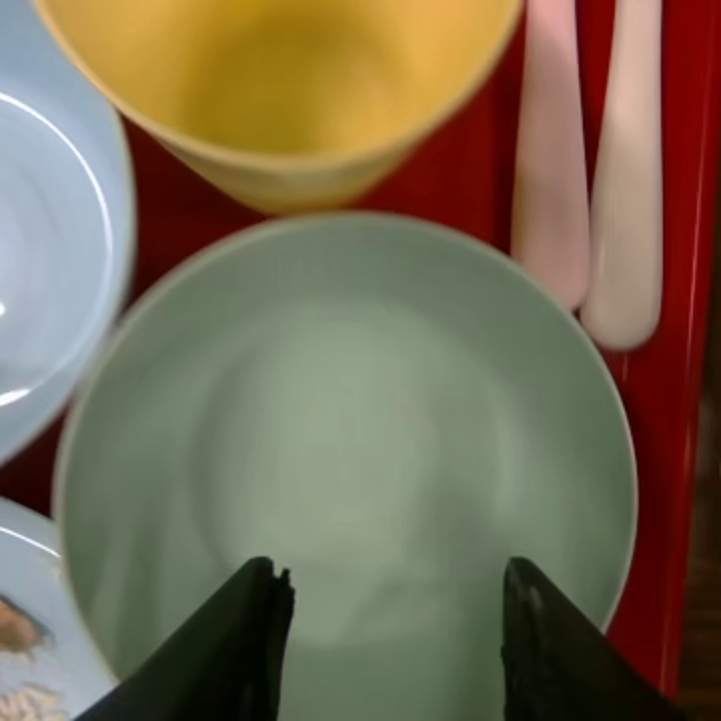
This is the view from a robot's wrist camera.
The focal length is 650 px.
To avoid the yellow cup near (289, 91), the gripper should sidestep right.
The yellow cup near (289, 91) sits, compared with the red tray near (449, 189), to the left in the photo.
